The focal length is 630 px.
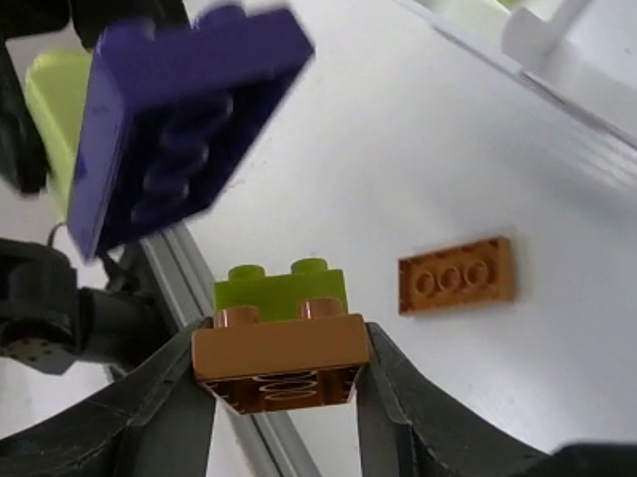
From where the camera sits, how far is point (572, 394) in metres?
0.266

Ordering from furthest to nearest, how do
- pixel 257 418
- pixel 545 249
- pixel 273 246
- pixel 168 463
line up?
pixel 273 246 → pixel 257 418 → pixel 545 249 → pixel 168 463

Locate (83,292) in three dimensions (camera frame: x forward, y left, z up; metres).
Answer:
(0.502, 0.190, -0.044)

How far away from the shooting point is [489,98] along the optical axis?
1.103 ft

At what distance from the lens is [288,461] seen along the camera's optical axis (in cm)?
38.8

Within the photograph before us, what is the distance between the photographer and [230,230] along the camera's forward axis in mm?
498

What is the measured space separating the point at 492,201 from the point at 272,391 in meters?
0.217

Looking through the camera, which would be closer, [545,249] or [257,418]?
[545,249]

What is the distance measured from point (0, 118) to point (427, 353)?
0.255 m

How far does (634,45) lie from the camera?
27.9cm

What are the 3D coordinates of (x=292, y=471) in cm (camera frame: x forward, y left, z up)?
(38.2, 1.6, -14.4)

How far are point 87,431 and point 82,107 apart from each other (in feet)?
0.190

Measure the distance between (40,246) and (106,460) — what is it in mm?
441

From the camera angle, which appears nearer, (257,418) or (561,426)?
(561,426)

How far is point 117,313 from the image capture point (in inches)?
19.92

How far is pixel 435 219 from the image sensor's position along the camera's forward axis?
0.345 m

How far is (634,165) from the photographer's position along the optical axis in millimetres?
270

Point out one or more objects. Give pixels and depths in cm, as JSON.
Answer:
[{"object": "brown-orange lego", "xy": [281, 354], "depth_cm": 11.4}, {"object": "purple lego", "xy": [193, 122], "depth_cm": 9.3}]
